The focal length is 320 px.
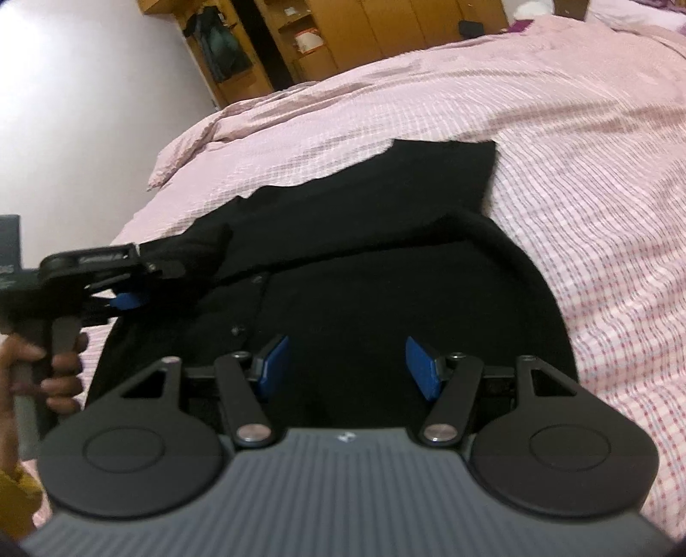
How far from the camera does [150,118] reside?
224.5cm

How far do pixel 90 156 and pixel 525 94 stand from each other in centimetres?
253.7

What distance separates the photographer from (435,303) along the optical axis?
0.19 metres

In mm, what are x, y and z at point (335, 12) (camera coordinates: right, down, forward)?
(-115, -2245, 2114)

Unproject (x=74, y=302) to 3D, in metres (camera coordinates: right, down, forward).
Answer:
(-0.225, 0.026, 0.190)

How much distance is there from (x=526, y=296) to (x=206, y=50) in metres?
3.65

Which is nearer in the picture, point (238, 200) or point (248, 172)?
point (238, 200)

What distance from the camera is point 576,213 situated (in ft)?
0.64

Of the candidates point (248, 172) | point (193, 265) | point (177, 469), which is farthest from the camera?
point (248, 172)

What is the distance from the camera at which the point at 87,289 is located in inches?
7.40

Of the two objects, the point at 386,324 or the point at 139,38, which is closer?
the point at 386,324

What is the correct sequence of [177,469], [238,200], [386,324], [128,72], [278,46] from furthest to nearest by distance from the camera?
1. [278,46]
2. [128,72]
3. [238,200]
4. [386,324]
5. [177,469]

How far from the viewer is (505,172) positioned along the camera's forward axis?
0.27 meters

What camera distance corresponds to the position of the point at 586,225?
18.4 cm

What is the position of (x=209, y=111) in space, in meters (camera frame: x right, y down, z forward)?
(-1.612, -1.857, 3.154)

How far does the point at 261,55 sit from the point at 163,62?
1.08 metres

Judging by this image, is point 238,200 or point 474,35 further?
point 474,35

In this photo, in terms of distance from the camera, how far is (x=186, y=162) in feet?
3.65

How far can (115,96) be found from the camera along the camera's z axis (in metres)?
1.85

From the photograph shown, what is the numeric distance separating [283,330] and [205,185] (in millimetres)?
582

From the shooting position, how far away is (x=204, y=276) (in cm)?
29.9

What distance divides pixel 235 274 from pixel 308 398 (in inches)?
6.73

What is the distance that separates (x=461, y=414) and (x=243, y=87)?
11.890ft
